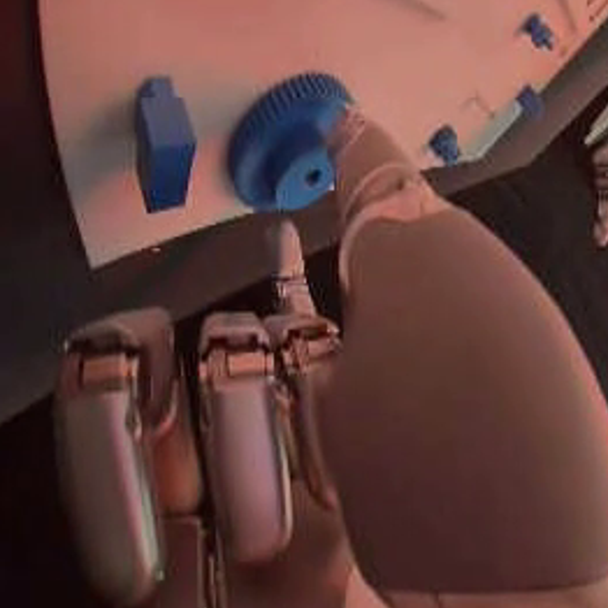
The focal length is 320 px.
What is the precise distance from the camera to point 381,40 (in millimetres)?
113

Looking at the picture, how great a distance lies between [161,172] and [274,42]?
0.054 meters

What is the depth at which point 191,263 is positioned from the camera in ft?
0.642

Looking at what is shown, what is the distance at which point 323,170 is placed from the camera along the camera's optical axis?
0.134 metres

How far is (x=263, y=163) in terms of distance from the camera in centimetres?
12.3

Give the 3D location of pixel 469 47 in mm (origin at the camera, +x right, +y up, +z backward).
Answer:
(90, 120, -139)

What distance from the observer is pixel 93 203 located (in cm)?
10.8

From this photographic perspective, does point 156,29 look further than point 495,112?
No

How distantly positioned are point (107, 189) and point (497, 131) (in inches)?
14.05

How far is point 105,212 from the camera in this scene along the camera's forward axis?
116 millimetres

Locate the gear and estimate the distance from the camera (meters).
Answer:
[291, 145], 0.118 meters

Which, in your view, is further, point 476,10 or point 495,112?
point 495,112

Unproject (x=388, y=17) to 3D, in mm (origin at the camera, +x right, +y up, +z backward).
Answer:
(30, 94, -104)

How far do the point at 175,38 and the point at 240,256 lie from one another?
0.155 meters

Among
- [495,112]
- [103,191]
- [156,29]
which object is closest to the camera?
[156,29]

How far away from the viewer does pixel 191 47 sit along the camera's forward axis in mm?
82

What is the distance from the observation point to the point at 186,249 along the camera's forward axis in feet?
0.590

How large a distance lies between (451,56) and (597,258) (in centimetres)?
202.0

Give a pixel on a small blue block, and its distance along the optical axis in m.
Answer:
[165,142], 0.076 m
